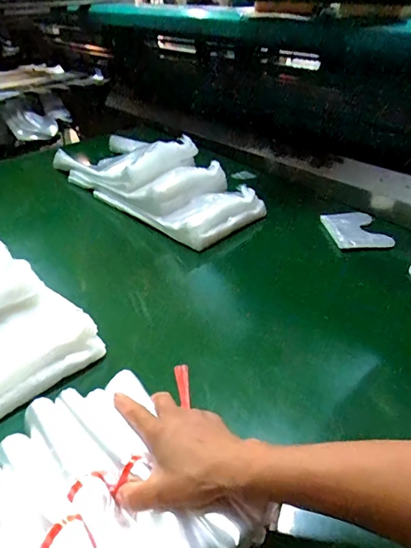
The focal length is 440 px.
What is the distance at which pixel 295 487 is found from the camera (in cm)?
33.1

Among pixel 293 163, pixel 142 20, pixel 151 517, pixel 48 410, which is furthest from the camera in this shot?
pixel 142 20

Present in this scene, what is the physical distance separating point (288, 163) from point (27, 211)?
616 millimetres

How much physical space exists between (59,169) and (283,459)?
865mm

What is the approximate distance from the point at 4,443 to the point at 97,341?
0.591ft

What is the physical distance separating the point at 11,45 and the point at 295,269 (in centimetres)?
150.8

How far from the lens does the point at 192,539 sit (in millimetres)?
346

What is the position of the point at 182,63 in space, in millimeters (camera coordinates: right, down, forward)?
(-66, -597, 1245)

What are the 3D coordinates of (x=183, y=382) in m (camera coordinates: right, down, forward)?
(-0.026, 0.130, 0.527)

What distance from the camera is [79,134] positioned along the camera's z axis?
1.341 m

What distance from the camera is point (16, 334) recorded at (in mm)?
567

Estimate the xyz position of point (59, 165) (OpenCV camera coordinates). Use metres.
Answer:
(-0.337, -0.249, 1.009)

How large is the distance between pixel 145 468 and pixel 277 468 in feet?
0.399

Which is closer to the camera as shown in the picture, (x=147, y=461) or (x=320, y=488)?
(x=320, y=488)

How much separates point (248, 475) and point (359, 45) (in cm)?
71.7

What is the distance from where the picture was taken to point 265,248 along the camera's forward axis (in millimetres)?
818

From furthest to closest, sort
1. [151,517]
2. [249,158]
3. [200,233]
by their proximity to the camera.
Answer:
[249,158], [200,233], [151,517]

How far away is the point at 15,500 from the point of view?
36.3 cm

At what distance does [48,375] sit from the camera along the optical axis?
528 millimetres

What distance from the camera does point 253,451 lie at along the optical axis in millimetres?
355

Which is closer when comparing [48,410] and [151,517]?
[151,517]

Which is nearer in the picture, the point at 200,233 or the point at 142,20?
the point at 200,233

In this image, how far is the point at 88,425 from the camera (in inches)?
16.53
